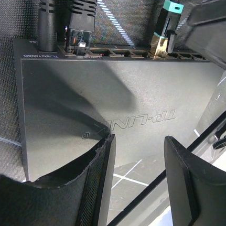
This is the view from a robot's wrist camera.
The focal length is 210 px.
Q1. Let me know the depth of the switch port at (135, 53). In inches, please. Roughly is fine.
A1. 5

